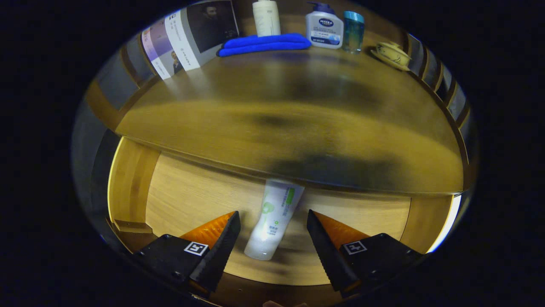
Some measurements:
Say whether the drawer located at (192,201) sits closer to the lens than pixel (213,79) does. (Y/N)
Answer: N
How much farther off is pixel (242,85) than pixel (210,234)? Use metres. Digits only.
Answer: 0.022
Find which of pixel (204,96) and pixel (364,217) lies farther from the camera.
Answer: pixel (364,217)
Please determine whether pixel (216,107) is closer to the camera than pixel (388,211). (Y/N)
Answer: Y
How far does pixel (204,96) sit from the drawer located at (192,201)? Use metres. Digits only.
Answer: 0.197
